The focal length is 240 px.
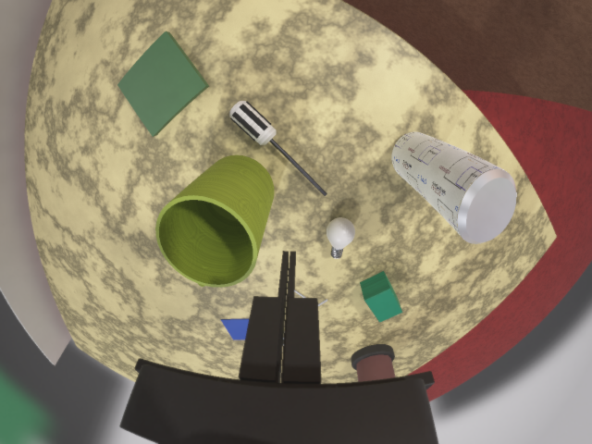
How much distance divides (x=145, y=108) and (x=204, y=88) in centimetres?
7.3

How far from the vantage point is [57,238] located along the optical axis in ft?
1.008

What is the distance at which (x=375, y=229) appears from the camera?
10.83 inches

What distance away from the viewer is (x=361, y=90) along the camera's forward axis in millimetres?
200

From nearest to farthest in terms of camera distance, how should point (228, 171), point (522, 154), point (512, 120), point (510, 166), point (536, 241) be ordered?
1. point (228, 171)
2. point (510, 166)
3. point (536, 241)
4. point (512, 120)
5. point (522, 154)

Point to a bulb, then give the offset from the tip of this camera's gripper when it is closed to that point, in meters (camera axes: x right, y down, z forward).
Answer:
(339, 235), offset (0.049, -0.007, 0.102)

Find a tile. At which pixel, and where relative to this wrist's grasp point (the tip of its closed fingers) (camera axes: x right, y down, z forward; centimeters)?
(162, 83), offset (-13.3, -16.2, 4.7)

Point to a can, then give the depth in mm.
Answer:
[457,185], 120 mm

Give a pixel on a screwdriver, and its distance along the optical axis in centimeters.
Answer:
[263, 132], 20.4 centimeters

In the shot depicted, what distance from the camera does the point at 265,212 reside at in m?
0.196

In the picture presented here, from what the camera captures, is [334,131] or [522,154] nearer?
[334,131]

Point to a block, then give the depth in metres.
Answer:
(380, 297), 0.281 metres

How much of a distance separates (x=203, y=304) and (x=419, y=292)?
13.69 inches

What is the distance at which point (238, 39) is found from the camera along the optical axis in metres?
0.177

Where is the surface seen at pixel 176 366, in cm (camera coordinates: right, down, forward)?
(-32.1, 38.9, 50.1)

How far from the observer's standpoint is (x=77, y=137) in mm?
217

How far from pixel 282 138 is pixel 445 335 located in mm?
493

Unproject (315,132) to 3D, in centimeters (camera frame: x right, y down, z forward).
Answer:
(2.0, -8.8, 22.3)

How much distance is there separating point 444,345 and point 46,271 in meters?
1.005

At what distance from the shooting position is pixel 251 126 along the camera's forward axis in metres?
0.201

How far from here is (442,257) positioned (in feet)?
0.966

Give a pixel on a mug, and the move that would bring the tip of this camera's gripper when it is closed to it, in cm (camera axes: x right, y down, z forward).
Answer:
(212,229), offset (-8.4, -1.3, 9.7)

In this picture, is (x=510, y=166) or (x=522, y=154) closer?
(x=510, y=166)
